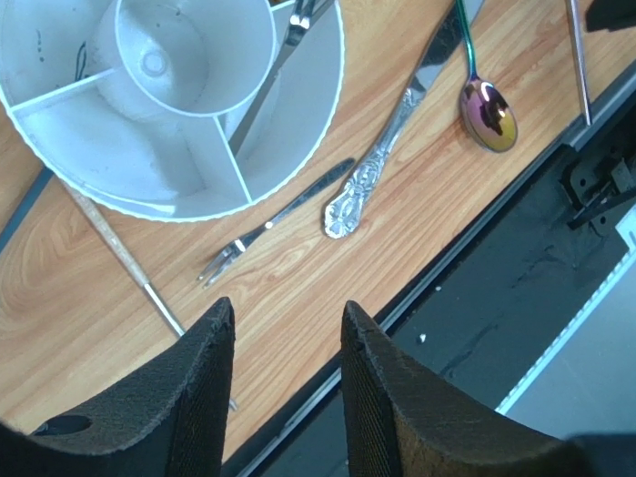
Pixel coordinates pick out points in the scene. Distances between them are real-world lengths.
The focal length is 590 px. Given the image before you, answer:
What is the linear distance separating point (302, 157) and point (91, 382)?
18.6 centimetres

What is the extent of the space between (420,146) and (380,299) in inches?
4.35

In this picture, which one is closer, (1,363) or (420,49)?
(1,363)

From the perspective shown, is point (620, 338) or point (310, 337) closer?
point (310, 337)

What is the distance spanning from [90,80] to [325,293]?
0.220 metres

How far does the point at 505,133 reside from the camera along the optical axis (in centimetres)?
42.6

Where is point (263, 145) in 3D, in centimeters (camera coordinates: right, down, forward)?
(-2.9, -4.8, 30.5)

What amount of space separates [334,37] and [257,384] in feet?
0.736

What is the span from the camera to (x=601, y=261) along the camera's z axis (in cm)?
50.3

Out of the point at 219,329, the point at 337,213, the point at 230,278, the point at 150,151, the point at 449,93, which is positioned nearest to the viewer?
the point at 219,329

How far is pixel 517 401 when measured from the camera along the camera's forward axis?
0.484m

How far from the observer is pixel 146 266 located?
1.123 ft

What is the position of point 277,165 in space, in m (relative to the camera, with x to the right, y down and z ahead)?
(-0.020, -0.035, 0.283)

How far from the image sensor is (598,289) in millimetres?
506

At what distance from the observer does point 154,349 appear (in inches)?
13.84

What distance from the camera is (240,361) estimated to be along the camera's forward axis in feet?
1.241

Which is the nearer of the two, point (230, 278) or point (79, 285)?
point (79, 285)

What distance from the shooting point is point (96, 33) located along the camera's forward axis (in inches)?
10.02

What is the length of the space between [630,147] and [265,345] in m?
0.338

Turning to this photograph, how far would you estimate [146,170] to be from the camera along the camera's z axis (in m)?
0.306

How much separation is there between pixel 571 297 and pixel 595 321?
0.129 ft

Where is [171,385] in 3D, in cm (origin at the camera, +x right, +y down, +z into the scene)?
(-2.2, 2.2, 8.9)

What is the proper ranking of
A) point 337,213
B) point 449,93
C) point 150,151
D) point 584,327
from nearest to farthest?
point 150,151
point 337,213
point 449,93
point 584,327
